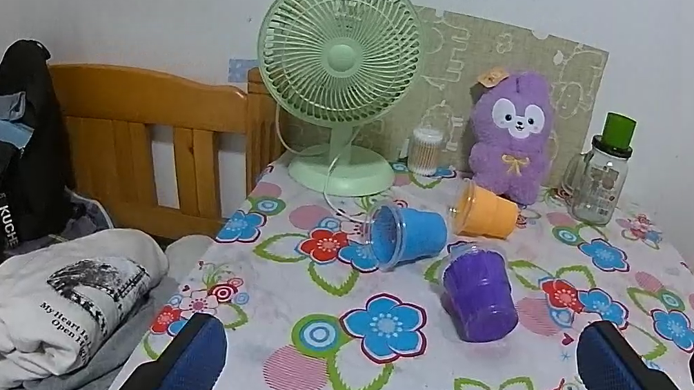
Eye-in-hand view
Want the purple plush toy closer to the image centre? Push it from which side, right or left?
Right.
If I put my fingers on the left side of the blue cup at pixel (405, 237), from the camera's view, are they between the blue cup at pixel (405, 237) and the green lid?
No.
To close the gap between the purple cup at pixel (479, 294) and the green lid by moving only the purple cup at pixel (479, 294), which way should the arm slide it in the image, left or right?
Right.
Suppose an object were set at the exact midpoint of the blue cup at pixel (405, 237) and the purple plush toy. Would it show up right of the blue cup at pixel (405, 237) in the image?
Yes.
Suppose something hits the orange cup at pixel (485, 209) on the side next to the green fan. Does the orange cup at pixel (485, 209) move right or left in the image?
Right.
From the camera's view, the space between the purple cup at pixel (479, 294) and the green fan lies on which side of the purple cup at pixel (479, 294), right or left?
Left.
